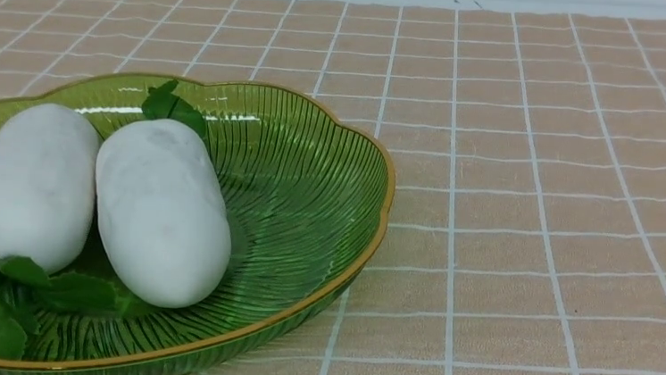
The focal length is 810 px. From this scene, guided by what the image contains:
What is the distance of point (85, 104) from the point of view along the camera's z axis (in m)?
0.448

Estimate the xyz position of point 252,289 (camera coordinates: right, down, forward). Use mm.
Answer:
(-37, 46, 364)

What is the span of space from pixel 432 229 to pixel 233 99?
0.439 feet

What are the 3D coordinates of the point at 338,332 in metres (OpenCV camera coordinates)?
(0.002, 0.061, 0.336)

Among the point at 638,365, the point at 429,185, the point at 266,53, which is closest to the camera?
the point at 638,365

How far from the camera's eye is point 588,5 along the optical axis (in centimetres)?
69.7

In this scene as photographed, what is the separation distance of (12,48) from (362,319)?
1.294ft

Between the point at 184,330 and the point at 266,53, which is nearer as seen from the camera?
the point at 184,330

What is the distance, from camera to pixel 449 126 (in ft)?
1.666

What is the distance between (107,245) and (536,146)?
0.873 feet

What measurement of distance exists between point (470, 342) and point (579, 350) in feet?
0.150

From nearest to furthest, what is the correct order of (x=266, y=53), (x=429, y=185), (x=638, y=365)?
(x=638, y=365)
(x=429, y=185)
(x=266, y=53)

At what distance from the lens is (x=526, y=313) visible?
1.157ft

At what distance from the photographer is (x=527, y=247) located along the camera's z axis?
1.296 ft

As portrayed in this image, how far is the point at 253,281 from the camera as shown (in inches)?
14.52

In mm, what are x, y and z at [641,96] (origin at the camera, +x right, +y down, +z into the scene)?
(209, -61, 552)

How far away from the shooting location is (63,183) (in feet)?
1.143

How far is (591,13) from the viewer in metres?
0.693

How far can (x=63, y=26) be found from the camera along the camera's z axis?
64.6 centimetres

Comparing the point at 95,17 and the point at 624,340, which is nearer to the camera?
the point at 624,340

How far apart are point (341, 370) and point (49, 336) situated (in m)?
0.123

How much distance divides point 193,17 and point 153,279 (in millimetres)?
384

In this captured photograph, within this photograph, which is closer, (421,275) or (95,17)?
(421,275)
